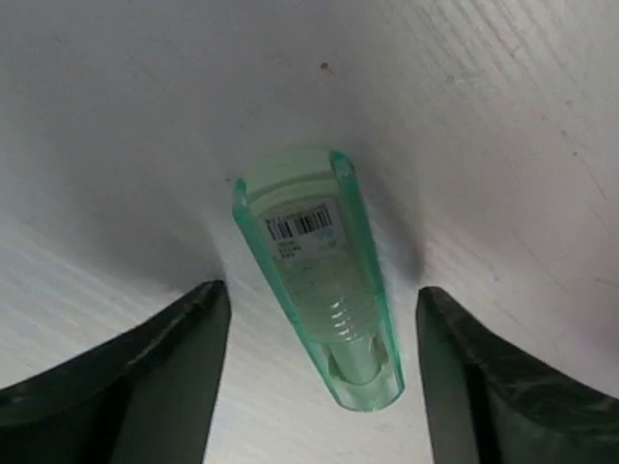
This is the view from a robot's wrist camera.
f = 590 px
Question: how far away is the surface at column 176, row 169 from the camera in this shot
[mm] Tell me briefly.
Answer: 130 mm, roughly.

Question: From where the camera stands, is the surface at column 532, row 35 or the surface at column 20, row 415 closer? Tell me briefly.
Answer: The surface at column 20, row 415, it seems.

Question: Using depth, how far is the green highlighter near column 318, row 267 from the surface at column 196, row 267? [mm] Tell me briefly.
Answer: Just about 33 mm.

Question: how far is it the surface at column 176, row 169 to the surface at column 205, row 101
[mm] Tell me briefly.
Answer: ~18 mm

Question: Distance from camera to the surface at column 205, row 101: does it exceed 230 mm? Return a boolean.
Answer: false

